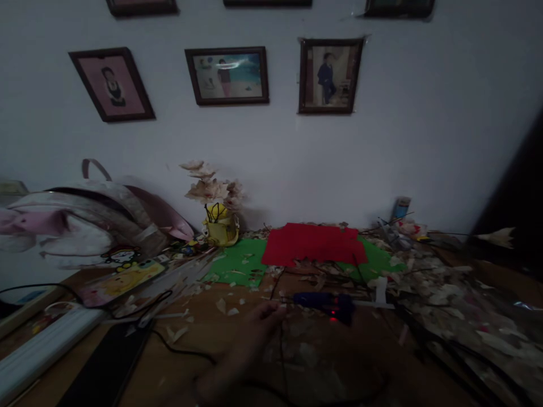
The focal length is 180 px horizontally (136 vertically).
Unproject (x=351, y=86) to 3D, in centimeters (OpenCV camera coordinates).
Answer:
(21.8, -42.0, 46.5)

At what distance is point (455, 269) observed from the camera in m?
0.435

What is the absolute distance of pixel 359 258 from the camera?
19.52 inches

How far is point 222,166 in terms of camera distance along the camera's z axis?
61.4 cm

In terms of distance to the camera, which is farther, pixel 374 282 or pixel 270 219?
pixel 270 219

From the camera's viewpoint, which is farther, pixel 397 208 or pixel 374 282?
pixel 397 208

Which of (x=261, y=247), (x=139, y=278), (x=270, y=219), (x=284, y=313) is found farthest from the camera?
(x=270, y=219)

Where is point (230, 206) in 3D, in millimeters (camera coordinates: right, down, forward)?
(-111, 13, 493)

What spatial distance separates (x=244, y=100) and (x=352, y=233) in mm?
633

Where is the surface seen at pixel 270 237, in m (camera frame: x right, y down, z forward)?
(-0.002, 0.147, 0.580)

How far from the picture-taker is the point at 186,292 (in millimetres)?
427

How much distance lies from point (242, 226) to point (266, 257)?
22.1cm

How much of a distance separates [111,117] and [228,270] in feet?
2.217

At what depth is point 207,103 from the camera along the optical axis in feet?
1.659

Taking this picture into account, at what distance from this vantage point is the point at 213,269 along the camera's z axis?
49.9 cm

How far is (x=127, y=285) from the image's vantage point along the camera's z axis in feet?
1.453

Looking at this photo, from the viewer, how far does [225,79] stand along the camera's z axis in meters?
0.476

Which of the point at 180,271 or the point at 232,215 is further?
the point at 232,215

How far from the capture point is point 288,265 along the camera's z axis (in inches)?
19.52

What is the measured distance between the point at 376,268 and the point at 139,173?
83.8 centimetres

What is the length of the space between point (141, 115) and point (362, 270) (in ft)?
2.782

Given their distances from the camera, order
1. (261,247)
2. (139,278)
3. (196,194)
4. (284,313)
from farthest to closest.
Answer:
(261,247) → (139,278) → (196,194) → (284,313)

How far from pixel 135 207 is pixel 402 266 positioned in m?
0.773
